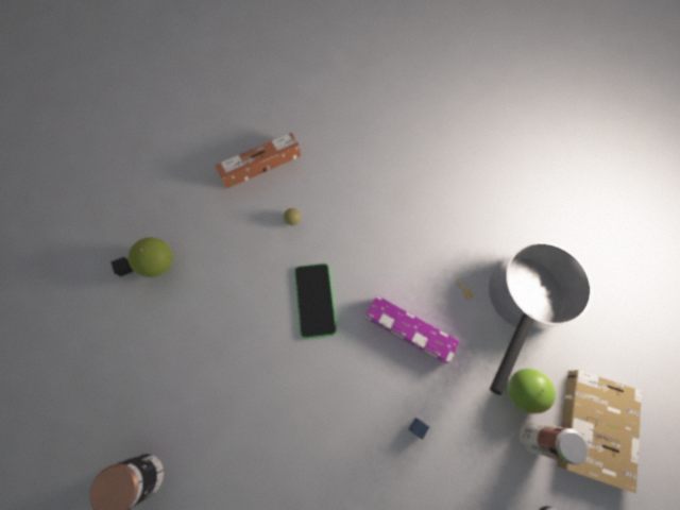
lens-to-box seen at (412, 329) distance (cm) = 77
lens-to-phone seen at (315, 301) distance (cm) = 82
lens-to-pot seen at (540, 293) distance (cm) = 84
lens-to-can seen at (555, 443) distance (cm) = 63
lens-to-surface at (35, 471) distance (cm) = 70
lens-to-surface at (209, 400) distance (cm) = 75
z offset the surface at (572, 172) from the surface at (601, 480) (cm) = 25
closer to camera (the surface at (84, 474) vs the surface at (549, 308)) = surface at (84, 474)
